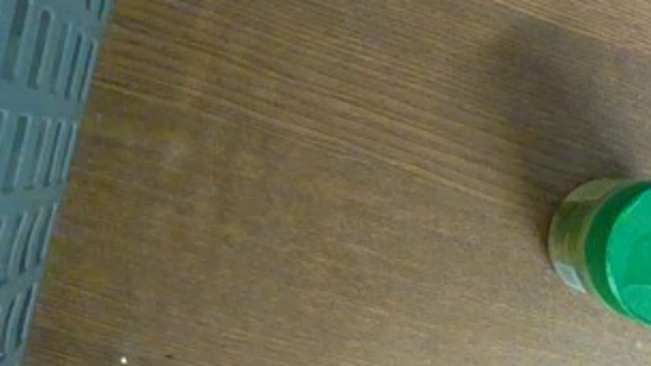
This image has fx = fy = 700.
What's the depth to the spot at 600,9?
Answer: 0.37 m
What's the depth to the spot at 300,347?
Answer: 0.37 m
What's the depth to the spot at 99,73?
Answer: 0.37 m
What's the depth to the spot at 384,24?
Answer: 0.37 m
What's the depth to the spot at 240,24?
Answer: 0.37 m
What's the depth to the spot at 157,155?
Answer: 0.37 m
